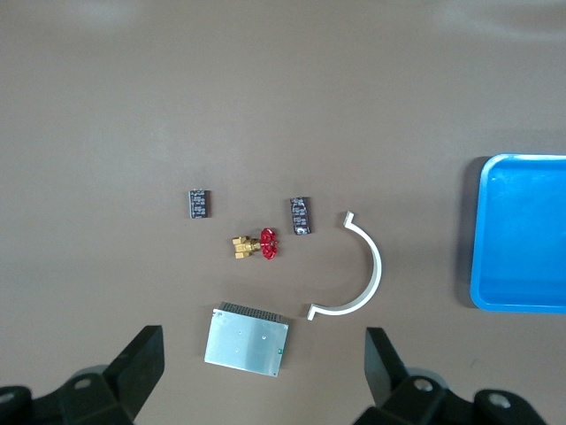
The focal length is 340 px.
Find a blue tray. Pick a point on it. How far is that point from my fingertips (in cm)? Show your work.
Where the fingertips would meet: pixel (264, 346), depth: about 16.4 cm
Blue tray: pixel (519, 248), depth: about 58.9 cm
Ahead = object depth - fingertip depth = 58.9 - 16.4 = 42.5 cm
Right of the fingertips: about 41.6 cm
Down from the fingertips: about -0.7 cm
Distance = sqrt(ahead^2 + right^2 + down^2) = sqrt(42.5^2 + 41.6^2 + (-0.7)^2) = 59.5 cm
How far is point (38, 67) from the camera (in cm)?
57.2
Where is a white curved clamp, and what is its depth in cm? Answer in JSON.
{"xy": [360, 301], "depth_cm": 58.3}
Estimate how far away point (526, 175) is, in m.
0.576
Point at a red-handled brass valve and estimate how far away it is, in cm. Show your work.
Position in the image: (244, 245)
Edges: (233, 243), (277, 243)
Span in the image = 277 - 233 = 44 px
Actual span: about 7.5 cm
Depth = focal length * actual span / span in the image = 340 * 7.5 / 44 = 58.0 cm
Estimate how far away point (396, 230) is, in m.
0.591
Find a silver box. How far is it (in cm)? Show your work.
Position in the image: (246, 336)
Edges: (210, 331), (284, 347)
Span in the image = sqrt((284 - 210)^2 + (347 - 331)^2) = 76 px
Actual span: about 12.9 cm
Depth = focal length * actual span / span in the image = 340 * 12.9 / 76 = 57.7 cm
